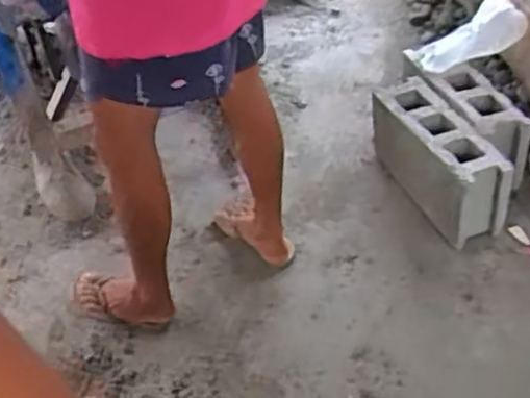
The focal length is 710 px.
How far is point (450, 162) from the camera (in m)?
1.62
